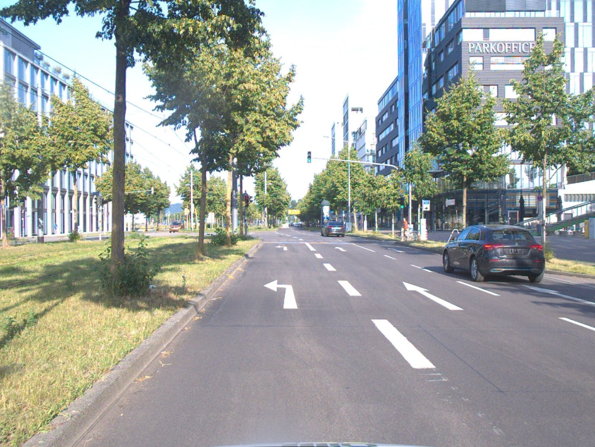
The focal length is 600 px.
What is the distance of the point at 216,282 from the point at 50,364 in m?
7.48

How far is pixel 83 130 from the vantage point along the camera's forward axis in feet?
125

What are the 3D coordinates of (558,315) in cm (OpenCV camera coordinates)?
(435, 146, 1003)

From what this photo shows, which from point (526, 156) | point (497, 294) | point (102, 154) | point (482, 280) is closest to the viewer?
point (497, 294)

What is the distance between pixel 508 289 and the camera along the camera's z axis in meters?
13.9

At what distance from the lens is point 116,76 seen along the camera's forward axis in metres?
10.3

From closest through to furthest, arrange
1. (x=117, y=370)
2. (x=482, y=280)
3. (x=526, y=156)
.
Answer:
(x=117, y=370)
(x=482, y=280)
(x=526, y=156)

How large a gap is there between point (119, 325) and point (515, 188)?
72891 mm

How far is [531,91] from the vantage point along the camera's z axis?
21298 mm

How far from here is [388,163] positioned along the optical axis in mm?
44065

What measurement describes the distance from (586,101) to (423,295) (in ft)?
39.1

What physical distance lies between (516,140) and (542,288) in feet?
22.0

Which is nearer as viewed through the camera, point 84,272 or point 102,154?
point 84,272

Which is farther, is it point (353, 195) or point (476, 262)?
point (353, 195)

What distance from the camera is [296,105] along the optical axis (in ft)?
102

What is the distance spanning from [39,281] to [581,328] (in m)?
11.7

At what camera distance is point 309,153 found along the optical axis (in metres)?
43.9

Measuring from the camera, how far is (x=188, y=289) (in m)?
11.3

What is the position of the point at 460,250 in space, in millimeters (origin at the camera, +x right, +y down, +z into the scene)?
(4756, 738, 17575)

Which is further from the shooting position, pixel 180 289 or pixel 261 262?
pixel 261 262

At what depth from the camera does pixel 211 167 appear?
1994 centimetres

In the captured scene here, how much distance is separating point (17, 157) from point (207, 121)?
49.4 ft

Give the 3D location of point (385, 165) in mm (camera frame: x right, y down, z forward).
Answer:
(6441, -4034, 44112)
